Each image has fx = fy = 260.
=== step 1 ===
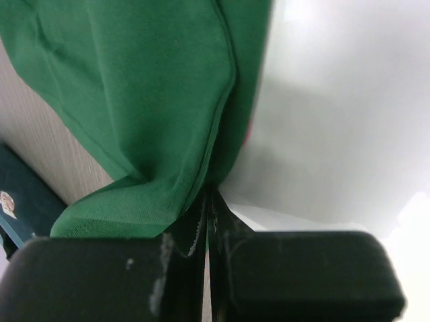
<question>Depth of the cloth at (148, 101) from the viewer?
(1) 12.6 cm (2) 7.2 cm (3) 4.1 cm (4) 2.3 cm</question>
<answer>1</answer>
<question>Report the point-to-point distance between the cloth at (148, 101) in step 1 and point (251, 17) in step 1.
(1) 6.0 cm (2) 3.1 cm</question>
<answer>1</answer>
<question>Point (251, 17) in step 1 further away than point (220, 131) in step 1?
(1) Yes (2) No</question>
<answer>2</answer>
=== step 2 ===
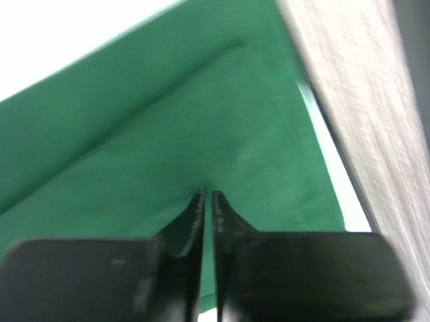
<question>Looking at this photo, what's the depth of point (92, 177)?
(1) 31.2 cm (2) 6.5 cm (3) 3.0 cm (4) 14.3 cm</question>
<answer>4</answer>
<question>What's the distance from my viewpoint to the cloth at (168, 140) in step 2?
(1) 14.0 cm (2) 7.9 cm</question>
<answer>1</answer>
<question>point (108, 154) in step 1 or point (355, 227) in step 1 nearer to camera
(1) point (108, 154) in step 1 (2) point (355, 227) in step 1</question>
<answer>2</answer>
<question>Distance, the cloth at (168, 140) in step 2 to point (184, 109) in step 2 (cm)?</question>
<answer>1.9 cm</answer>
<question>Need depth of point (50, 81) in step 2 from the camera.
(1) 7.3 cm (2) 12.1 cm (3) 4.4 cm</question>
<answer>2</answer>
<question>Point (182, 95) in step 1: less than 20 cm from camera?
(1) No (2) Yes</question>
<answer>2</answer>
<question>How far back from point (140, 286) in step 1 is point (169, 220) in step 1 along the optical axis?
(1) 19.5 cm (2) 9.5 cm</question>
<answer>2</answer>
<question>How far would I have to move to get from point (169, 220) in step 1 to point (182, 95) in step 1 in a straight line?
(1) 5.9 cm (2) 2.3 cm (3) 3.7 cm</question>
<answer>1</answer>
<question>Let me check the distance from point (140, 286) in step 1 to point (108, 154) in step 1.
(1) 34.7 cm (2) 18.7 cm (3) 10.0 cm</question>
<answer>2</answer>
